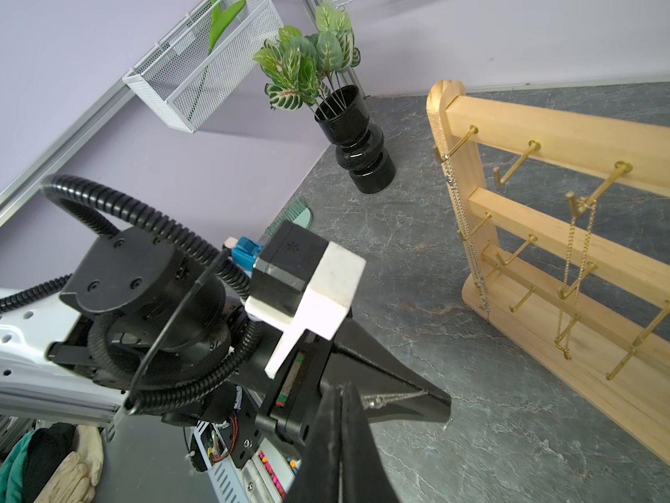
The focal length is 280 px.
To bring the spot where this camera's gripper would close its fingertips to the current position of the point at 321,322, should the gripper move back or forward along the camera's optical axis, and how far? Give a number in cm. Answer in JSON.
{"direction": "forward", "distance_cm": 2.3}

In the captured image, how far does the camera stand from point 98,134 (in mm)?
506

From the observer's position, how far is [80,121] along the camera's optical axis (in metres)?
0.47

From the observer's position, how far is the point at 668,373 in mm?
211

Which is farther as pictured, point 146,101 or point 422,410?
point 146,101

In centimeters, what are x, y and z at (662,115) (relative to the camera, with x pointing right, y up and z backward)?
(45.4, 17.6, -37.9)

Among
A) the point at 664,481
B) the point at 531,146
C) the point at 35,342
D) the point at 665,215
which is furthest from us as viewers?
the point at 665,215

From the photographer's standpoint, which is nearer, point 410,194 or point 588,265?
point 588,265

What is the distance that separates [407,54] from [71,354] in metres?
0.77

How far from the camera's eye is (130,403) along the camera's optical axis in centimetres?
15.6

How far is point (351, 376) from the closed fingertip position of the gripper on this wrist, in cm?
7.9

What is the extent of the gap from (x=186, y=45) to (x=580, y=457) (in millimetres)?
806

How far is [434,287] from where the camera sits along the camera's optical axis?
42.4 centimetres

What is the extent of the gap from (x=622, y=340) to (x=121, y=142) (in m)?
0.75

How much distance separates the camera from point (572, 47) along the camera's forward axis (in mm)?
457

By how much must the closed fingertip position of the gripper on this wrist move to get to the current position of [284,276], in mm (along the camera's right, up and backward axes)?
(-22, 39, -20)

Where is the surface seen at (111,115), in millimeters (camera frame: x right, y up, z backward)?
(-395, 225, -496)

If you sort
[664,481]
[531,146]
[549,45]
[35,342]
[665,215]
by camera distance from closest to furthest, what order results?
[531,146] → [35,342] → [664,481] → [665,215] → [549,45]

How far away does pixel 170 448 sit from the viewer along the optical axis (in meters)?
0.53

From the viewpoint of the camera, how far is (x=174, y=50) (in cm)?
52.9

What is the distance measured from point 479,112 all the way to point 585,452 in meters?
0.31

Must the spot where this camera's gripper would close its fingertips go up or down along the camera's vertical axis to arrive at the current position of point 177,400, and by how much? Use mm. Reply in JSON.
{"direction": "down", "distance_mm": 28}

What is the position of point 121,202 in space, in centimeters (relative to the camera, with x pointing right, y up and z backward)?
(-9.4, 2.0, -12.4)

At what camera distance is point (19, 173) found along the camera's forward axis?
0.46 meters

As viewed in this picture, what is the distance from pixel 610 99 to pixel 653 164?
18.52 inches

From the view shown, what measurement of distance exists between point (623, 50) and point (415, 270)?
449 mm

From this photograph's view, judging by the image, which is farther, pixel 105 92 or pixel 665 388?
pixel 105 92
